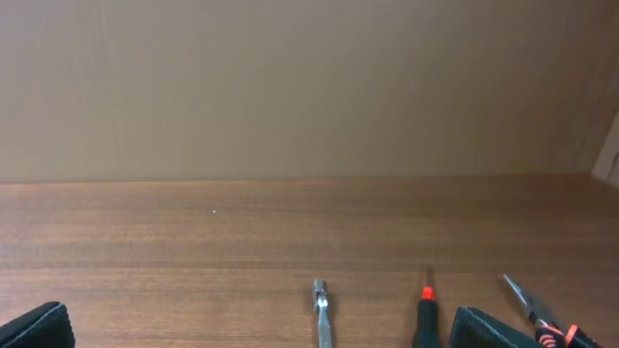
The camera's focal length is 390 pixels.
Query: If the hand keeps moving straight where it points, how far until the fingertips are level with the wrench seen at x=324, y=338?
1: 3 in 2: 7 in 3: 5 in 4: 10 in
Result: 2: 7 in
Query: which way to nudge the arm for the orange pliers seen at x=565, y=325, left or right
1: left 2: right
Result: 2: right
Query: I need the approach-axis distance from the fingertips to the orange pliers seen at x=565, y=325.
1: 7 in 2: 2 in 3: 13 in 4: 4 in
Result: 1: 7 in
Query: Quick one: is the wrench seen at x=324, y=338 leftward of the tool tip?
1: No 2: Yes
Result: 1: No
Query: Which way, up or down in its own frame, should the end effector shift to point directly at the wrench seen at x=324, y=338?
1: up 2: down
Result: 2: down
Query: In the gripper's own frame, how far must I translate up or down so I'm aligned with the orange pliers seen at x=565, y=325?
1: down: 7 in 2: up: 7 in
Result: 1: down: 7 in
